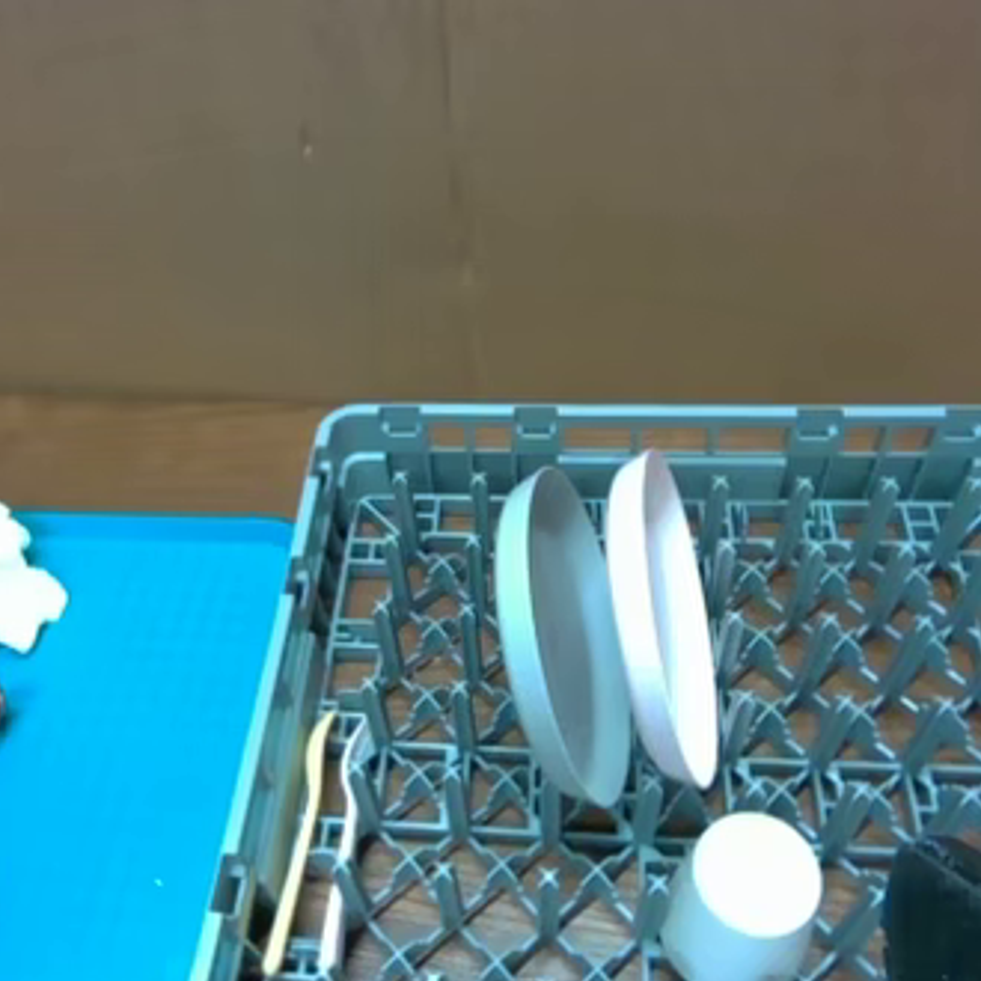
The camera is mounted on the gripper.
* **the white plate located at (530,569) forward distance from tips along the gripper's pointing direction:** 13.6 inches
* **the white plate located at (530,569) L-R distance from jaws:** 1.8 inches to the right
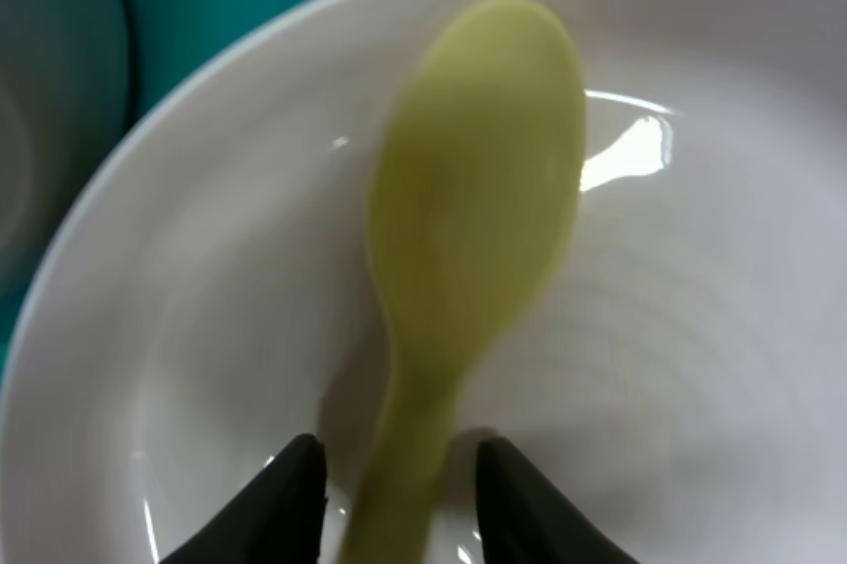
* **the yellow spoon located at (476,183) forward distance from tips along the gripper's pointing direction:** 0.5 inches
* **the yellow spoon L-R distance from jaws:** 0.5 inches to the right
